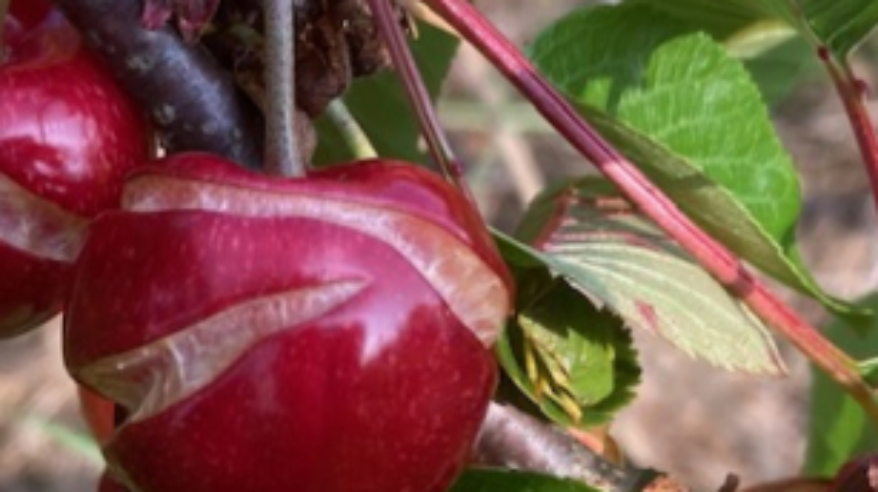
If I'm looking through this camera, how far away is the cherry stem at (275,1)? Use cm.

About 16.8 centimeters

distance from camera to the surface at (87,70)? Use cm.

About 18.4 centimeters

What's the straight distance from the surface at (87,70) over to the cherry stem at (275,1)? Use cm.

About 2.0 centimeters

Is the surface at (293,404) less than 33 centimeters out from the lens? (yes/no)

Yes

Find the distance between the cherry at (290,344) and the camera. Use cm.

About 15.8 centimeters

